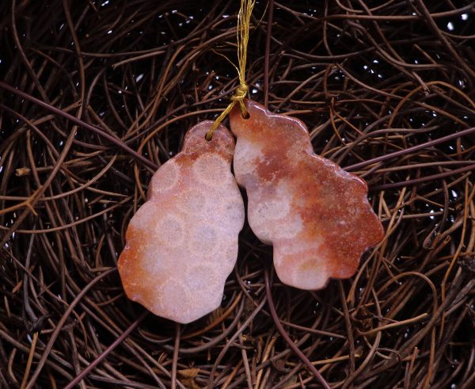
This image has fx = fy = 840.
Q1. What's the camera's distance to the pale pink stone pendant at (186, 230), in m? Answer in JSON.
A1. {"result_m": 0.148}

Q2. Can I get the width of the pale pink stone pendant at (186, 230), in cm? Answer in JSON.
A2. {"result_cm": 1.9}

